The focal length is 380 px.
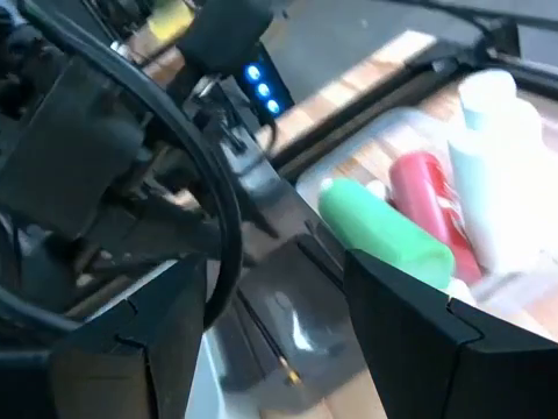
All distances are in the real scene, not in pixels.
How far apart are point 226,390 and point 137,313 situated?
25.3 cm

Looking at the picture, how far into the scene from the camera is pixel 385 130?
0.498 m

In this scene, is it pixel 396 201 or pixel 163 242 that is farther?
pixel 396 201

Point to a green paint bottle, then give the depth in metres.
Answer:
(387, 233), 0.275 metres

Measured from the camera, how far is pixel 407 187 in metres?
0.352

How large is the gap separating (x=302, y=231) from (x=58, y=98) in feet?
1.151

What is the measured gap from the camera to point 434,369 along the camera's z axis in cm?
7.1

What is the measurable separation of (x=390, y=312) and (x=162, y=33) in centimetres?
162.2

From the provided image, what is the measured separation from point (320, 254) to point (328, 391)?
0.141m

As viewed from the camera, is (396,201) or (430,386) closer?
(430,386)

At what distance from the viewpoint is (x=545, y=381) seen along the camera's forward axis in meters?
0.049

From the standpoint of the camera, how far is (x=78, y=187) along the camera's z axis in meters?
0.129

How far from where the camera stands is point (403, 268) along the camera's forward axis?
0.828ft

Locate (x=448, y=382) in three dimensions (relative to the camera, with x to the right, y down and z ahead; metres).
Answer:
(0.029, 0.030, 0.067)

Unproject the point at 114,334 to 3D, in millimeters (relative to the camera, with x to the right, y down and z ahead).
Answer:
(-27, 20, 59)

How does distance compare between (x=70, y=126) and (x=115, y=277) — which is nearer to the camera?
(x=70, y=126)

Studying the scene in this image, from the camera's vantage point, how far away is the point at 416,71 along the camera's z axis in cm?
53.2

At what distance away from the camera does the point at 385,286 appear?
0.285 ft

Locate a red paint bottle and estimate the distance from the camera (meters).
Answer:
[426,191], 0.340 meters
